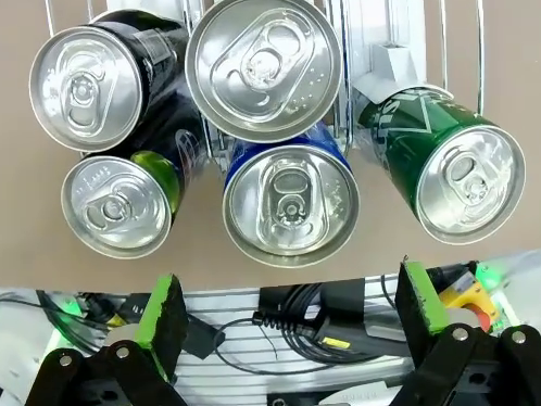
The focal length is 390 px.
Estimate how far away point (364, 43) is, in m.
0.248
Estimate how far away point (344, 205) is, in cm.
14.4
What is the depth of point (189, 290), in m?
0.336
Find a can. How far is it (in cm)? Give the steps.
Pixel: (264, 67)
Edge pixels: (185, 65), (341, 65)
Apparent size = 341 - 185 = 156 px
Actual size ≈ 5.1 cm
Distance from the camera = focal length * actual size / apparent size = 390 * 5.1 / 156 = 12.7 cm
